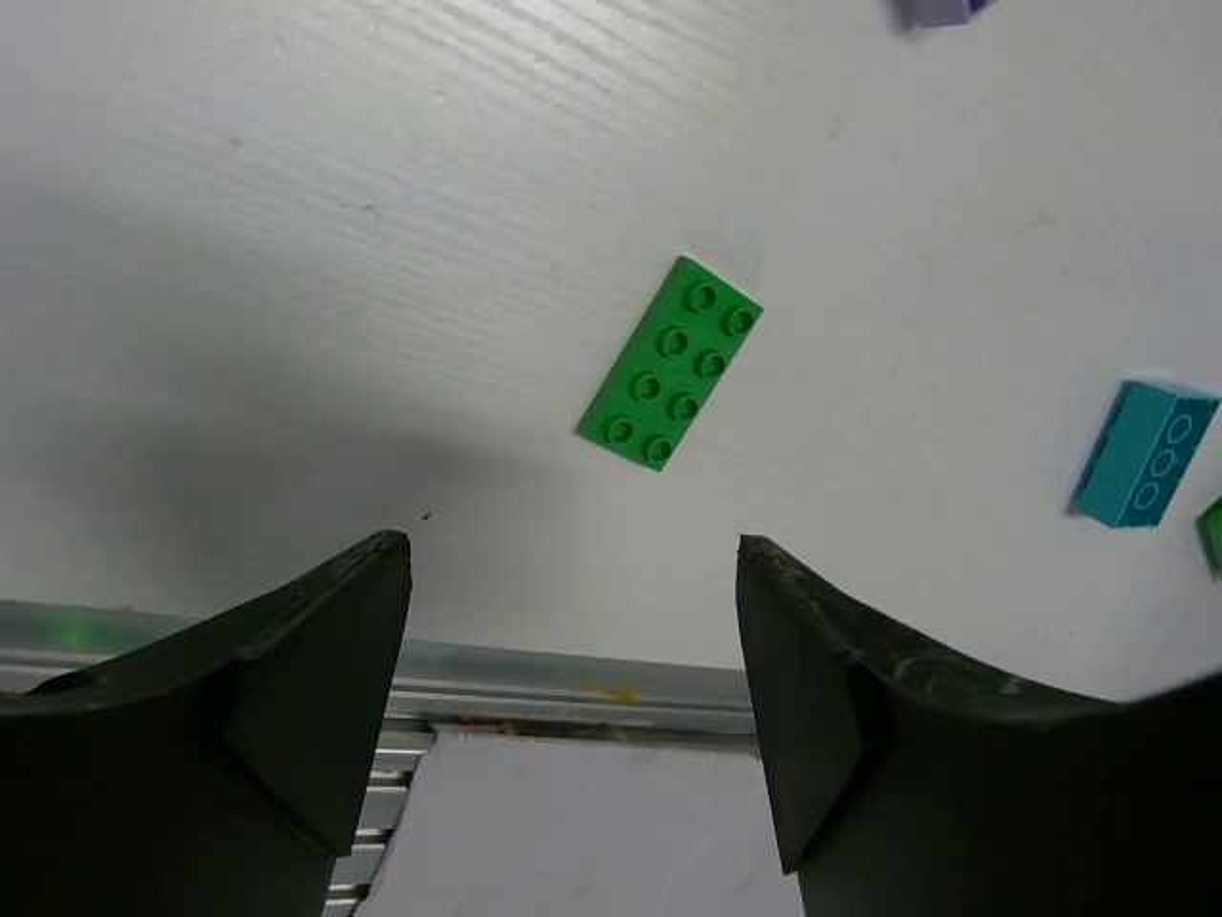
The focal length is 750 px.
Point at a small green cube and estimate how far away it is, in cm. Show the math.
Pixel: (697, 323)
Opposite edges: (619, 453), (722, 281)
Apparent size = √((722 - 619)² + (453 - 281)²) = 200 px
Real size ≈ 6.3 cm
Depth = focal length · real size / apparent size = 750 · 6.3 / 200 = 23.6 cm
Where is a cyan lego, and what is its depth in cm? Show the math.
Pixel: (1152, 438)
Opposite edges: (1112, 525), (1174, 386)
Apparent size = √((1174 - 1112)² + (525 - 386)²) = 152 px
Real size ≈ 6.4 cm
Depth = focal length · real size / apparent size = 750 · 6.4 / 152 = 31.6 cm
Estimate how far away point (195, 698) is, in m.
0.07
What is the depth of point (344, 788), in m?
0.11
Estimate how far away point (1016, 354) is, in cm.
29.8
